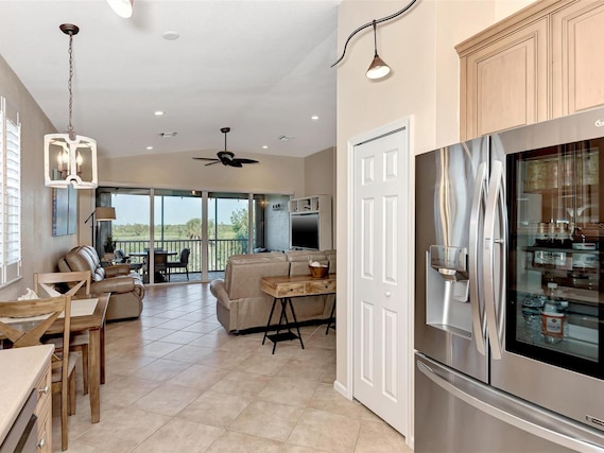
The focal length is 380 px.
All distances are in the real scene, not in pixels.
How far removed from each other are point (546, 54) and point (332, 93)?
380 centimetres

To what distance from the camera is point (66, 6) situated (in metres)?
2.55

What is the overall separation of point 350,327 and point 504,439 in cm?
151

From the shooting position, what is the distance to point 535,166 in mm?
1450

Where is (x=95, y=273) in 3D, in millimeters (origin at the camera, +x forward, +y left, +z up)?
(5709, 3149, -711)

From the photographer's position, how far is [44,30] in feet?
9.18

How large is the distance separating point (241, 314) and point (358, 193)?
240cm

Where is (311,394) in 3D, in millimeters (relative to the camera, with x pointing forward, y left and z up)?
(3062, -76, -1358)

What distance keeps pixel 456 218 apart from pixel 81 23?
9.60ft

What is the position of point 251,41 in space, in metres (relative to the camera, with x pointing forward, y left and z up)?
(3.38, 0.46, 1.65)

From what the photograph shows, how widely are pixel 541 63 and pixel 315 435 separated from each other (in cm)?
241

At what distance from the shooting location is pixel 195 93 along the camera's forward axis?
4.61 m

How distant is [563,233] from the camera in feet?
4.46

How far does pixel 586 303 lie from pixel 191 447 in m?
2.24

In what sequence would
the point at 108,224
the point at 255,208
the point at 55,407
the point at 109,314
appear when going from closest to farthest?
1. the point at 55,407
2. the point at 109,314
3. the point at 108,224
4. the point at 255,208

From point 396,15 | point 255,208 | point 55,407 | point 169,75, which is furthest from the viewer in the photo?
point 255,208

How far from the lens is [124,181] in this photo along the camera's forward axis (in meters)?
7.85

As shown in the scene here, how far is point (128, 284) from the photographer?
512cm

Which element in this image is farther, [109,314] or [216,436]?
[109,314]

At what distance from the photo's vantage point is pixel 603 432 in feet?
4.09

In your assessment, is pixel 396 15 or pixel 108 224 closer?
pixel 396 15

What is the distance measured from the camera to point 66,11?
259cm

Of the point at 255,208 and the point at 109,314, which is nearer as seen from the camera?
the point at 109,314
